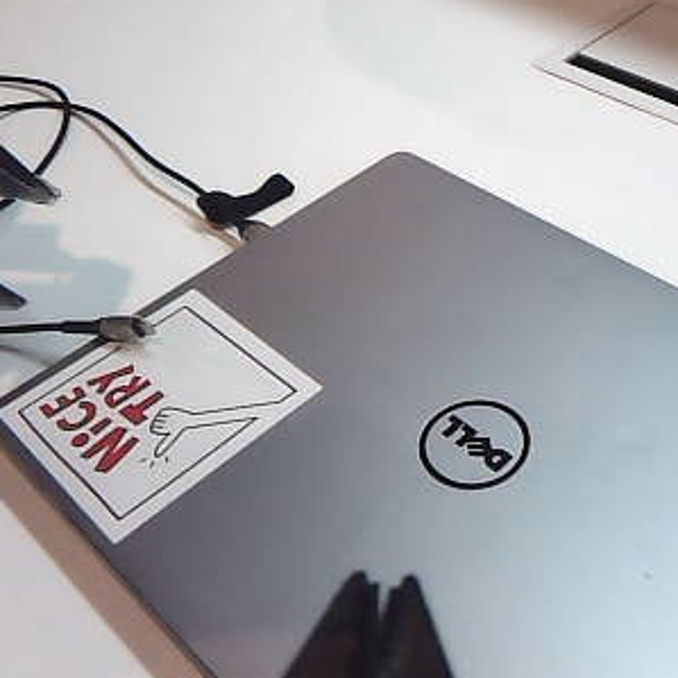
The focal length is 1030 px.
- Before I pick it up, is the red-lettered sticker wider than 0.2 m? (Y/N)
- N
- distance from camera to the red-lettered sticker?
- 0.397 m from the camera.
